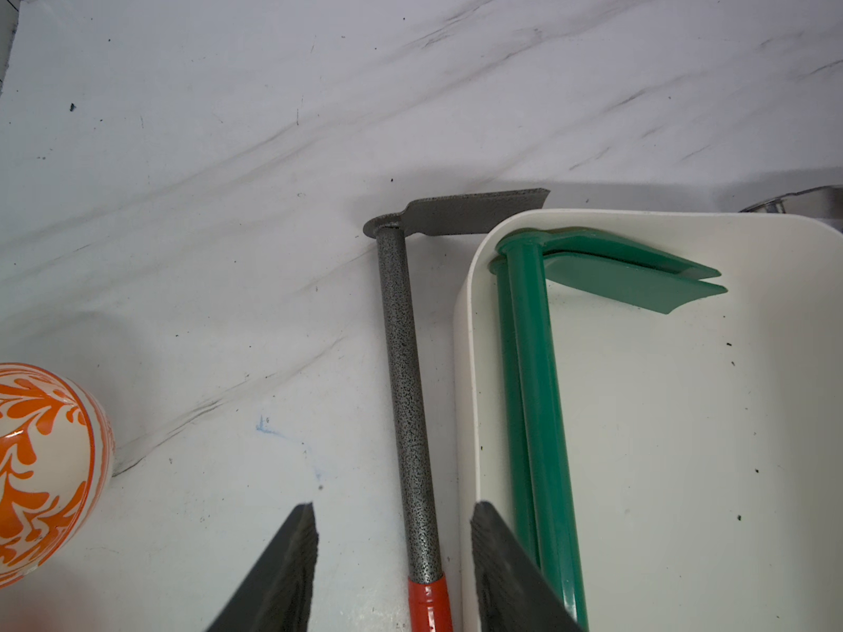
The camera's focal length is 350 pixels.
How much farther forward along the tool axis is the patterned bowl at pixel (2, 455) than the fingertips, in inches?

The patterned bowl at pixel (2, 455): 4.2 in.

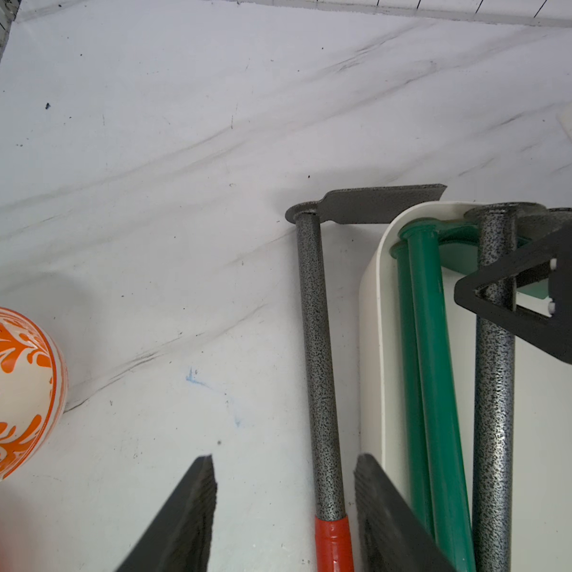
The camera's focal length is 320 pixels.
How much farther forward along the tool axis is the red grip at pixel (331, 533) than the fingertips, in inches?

The red grip at pixel (331, 533): 2.7 in.

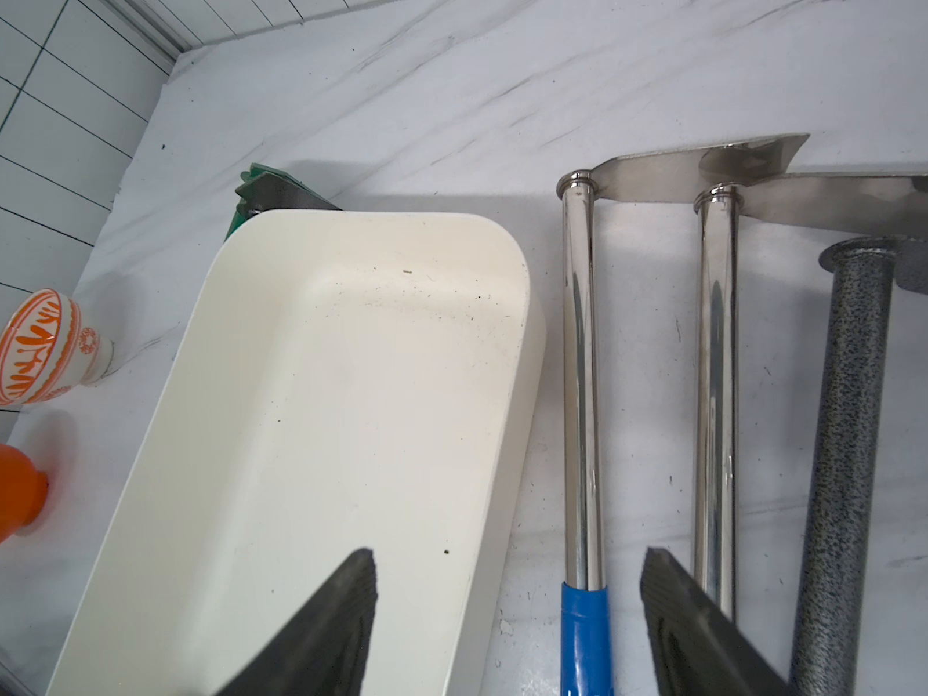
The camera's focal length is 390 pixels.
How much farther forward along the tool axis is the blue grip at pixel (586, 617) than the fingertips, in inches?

The blue grip at pixel (586, 617): 2.4 in.

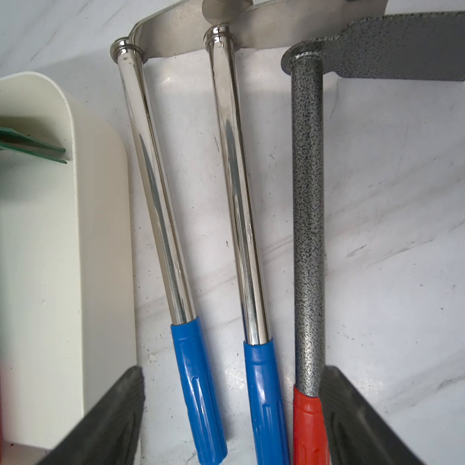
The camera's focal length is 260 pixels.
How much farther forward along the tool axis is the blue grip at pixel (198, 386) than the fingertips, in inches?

The blue grip at pixel (198, 386): 3.1 in.

